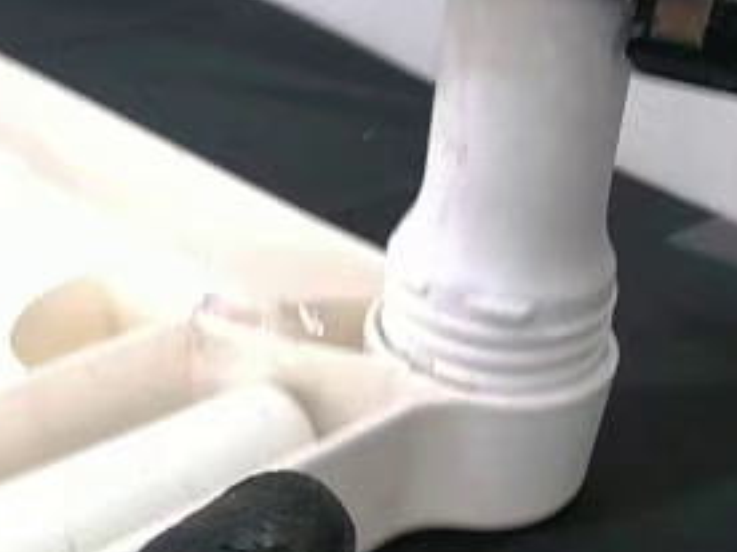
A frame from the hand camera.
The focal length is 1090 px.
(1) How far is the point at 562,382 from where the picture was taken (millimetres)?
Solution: 231 mm
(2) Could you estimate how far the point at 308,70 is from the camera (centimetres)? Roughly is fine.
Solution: 52 cm
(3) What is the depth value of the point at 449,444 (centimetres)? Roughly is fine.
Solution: 23 cm
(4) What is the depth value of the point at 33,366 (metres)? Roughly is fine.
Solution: 0.24 m
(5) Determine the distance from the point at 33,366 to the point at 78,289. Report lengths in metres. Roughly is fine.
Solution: 0.02 m
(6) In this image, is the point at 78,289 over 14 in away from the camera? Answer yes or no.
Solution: no
